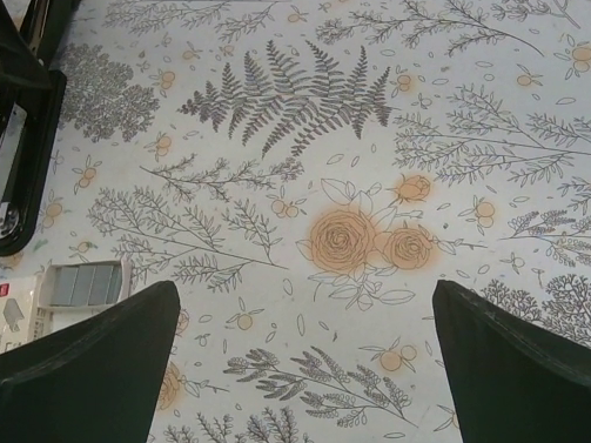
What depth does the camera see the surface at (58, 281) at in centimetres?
30.4 cm
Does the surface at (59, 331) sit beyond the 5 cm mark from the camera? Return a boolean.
true
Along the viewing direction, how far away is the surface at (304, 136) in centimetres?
32.0 cm
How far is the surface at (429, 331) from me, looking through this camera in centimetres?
25.6 cm
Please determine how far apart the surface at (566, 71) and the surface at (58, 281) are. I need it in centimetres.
36.1 cm
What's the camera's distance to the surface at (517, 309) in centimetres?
25.0 cm
